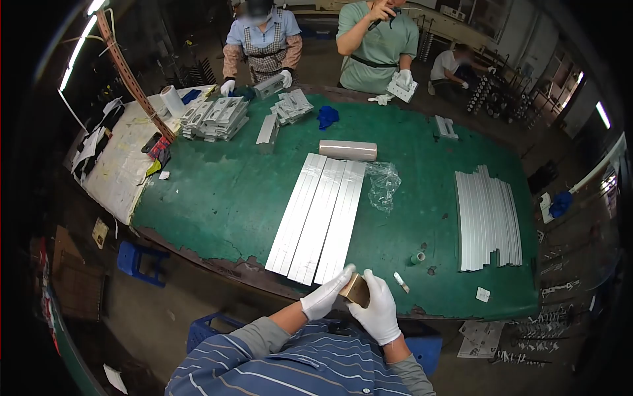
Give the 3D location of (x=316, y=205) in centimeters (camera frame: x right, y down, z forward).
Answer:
(-3.4, 1.4, 72.2)

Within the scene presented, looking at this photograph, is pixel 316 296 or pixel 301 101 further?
pixel 301 101

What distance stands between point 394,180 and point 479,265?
540mm

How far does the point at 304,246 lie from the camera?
650 mm

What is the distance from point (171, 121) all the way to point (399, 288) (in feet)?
4.994

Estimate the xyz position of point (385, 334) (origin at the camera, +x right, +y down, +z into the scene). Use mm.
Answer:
(119, 266, 329)

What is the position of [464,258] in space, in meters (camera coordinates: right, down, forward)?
(0.574, 0.237, 0.668)

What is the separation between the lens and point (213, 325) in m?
0.930

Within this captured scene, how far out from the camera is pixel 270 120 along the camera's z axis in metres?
0.869

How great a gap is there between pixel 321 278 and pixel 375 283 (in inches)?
10.35

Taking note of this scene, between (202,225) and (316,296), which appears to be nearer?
(316,296)

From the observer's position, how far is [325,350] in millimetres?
297

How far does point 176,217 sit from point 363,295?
82.2 centimetres

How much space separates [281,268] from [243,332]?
11.92 inches

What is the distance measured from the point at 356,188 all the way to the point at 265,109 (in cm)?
66.5

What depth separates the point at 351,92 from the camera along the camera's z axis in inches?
41.06

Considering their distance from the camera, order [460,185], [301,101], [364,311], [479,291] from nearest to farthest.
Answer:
1. [364,311]
2. [479,291]
3. [460,185]
4. [301,101]

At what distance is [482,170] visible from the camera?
0.827 meters

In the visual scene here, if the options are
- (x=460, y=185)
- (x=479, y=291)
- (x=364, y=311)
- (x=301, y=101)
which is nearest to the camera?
(x=364, y=311)

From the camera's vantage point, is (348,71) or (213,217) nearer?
(213,217)

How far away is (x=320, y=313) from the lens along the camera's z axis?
0.387 meters

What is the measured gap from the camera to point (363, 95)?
1.034m

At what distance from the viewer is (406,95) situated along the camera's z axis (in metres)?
0.867
